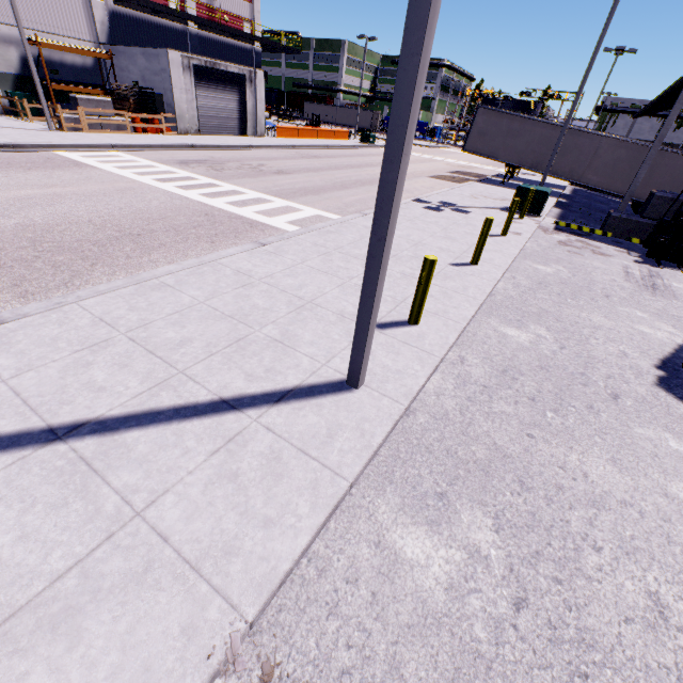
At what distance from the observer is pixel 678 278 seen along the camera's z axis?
1053cm

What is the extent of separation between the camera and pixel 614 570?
2994 mm

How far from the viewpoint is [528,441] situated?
4.14 metres

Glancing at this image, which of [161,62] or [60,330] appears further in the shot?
[161,62]

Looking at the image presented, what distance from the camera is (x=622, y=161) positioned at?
19.9 m

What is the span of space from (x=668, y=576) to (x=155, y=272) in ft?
25.9

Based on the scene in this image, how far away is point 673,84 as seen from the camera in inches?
550

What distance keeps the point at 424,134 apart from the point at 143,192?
3199 inches

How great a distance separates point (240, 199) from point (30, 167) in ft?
27.0

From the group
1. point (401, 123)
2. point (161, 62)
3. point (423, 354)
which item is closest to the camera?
point (401, 123)

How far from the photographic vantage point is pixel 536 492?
11.7ft

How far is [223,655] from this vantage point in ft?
7.01

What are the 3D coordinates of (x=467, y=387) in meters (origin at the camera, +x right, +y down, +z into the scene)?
(1.80, 0.66, 4.86)

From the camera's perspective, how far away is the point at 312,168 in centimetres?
2125

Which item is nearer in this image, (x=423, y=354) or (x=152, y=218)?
(x=423, y=354)

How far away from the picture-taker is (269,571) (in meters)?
2.55

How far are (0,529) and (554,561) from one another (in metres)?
4.48

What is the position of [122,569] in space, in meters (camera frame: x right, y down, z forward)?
(-1.57, 1.64, 2.45)

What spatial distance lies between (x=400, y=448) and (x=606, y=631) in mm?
2089

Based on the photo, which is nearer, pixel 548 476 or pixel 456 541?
pixel 456 541

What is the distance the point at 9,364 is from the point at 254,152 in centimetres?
2470

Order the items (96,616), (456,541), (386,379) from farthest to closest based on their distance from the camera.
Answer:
1. (386,379)
2. (456,541)
3. (96,616)

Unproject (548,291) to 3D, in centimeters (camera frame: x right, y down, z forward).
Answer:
(501, -120, 829)
